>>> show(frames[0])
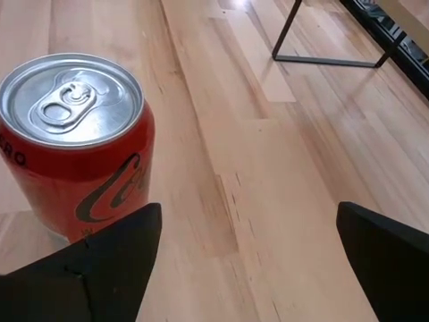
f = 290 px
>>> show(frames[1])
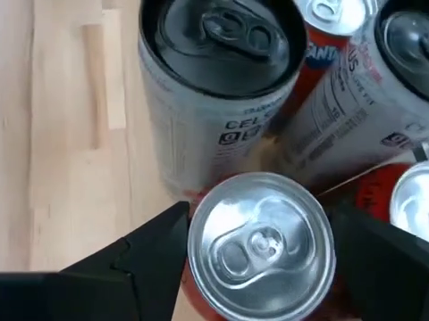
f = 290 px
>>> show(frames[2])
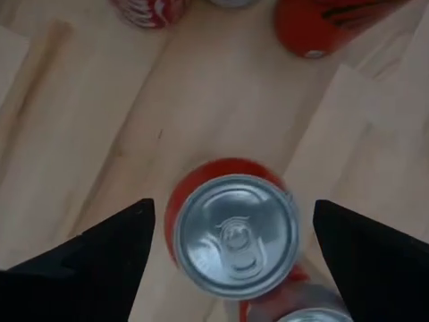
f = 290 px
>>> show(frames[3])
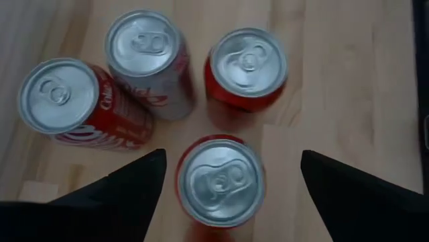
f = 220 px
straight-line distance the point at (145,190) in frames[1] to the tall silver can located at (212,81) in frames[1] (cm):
30.8
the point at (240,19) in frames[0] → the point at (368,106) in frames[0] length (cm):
23.2
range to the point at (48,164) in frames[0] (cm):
11.1
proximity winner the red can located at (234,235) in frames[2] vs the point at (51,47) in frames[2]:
red can located at (234,235) in frames[2]
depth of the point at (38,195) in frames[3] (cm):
25.2
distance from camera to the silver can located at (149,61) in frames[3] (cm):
16.0
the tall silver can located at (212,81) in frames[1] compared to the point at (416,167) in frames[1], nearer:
tall silver can located at (212,81) in frames[1]
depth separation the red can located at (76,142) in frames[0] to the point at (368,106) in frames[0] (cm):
28.2
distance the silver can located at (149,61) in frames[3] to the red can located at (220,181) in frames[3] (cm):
10.1
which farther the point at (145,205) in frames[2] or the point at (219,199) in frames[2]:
point at (219,199) in frames[2]
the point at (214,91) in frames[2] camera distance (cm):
24.3
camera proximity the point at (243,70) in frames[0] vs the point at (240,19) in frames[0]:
point at (243,70) in frames[0]
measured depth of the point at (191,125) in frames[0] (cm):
29.4
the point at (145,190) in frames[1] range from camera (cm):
37.4
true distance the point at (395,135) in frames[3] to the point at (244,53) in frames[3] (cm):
24.3
